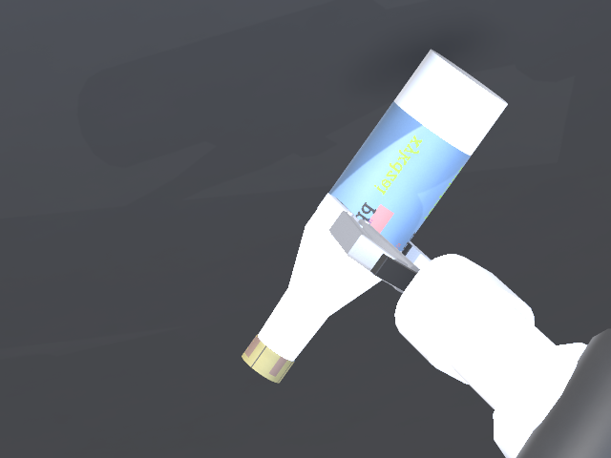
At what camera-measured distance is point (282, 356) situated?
1.401m

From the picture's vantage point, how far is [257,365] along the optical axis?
1401mm

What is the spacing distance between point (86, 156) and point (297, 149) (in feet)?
0.514

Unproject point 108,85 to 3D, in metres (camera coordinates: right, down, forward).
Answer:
(-0.119, -0.087, 1.322)

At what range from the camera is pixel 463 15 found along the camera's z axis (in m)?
1.363

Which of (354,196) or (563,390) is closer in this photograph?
(563,390)

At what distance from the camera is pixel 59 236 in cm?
151.6

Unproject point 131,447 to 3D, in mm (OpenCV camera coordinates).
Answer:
(-160, 201, 2017)

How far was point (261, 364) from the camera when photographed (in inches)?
55.13

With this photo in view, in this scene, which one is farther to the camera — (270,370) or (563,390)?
(270,370)

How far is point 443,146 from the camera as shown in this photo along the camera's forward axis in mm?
1363

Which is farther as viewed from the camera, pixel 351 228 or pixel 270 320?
pixel 270 320

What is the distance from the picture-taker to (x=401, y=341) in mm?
1937

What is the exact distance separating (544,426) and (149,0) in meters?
0.327

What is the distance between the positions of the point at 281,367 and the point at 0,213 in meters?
0.218

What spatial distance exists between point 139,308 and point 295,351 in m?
0.311

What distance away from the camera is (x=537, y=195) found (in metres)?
1.689
